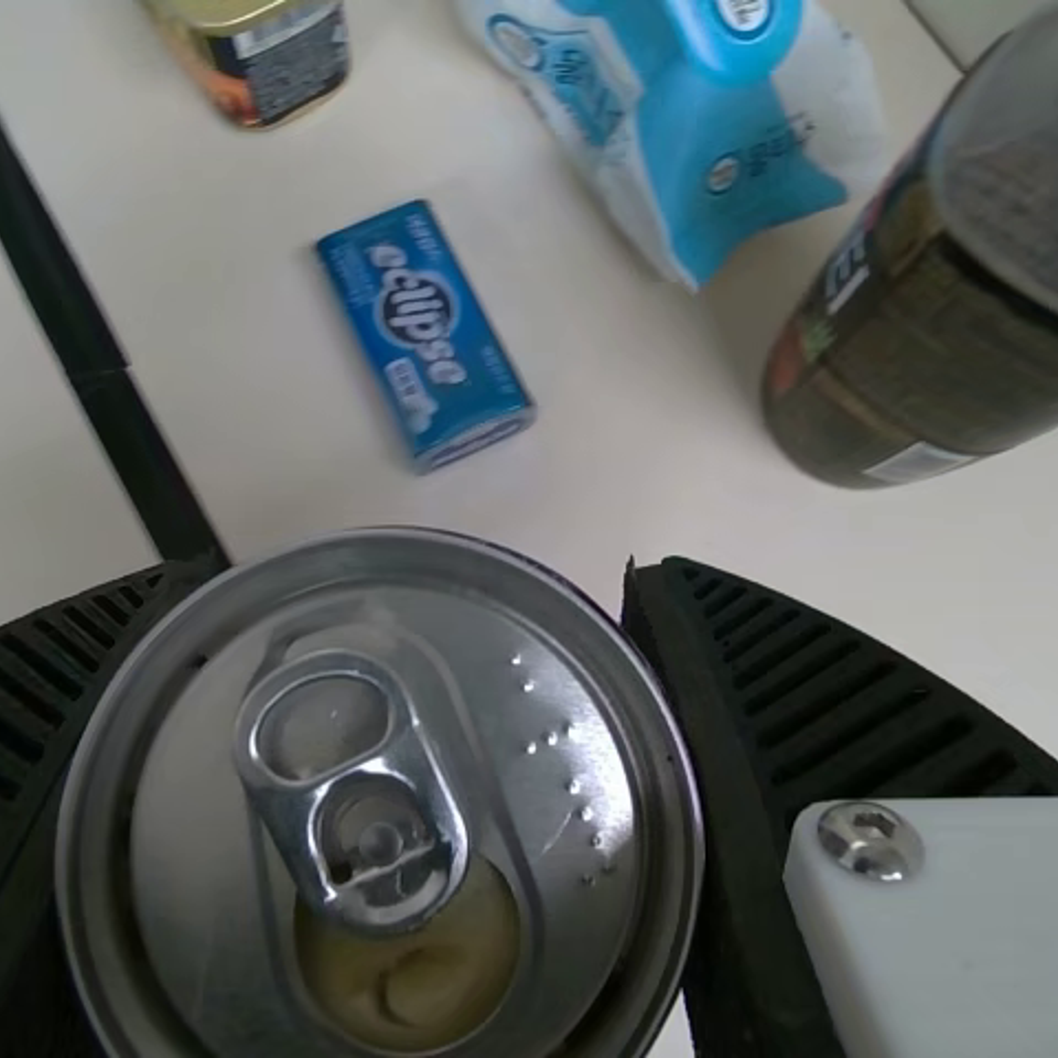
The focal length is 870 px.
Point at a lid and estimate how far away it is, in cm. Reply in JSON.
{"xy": [380, 816], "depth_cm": 7.4}
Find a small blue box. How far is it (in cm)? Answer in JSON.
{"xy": [457, 397], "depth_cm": 25.4}
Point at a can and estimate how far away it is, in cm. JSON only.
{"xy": [267, 60], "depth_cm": 26.7}
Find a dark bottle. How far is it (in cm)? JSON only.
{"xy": [1006, 292], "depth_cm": 16.3}
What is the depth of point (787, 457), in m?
0.27
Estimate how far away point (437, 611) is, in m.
0.09
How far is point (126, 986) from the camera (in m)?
0.07
